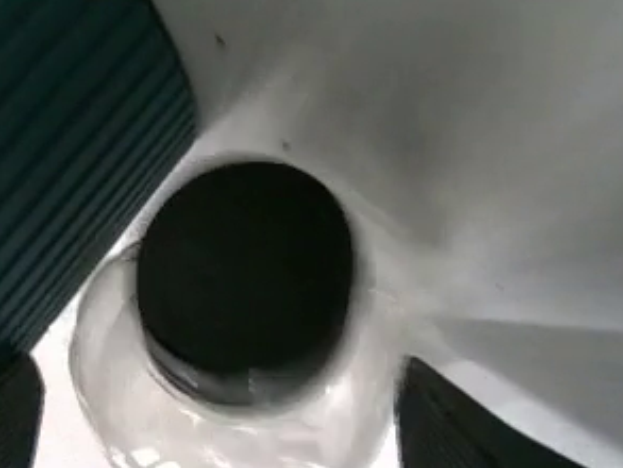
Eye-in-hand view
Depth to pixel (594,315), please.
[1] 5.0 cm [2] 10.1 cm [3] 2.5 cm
[2]
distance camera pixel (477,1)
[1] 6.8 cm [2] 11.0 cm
[1]
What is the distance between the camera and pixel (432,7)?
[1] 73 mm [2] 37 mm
[1]
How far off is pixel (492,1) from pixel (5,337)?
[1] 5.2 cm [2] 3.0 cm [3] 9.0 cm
[3]
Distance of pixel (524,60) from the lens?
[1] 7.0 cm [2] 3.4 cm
[1]
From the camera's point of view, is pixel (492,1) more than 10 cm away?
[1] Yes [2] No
[2]
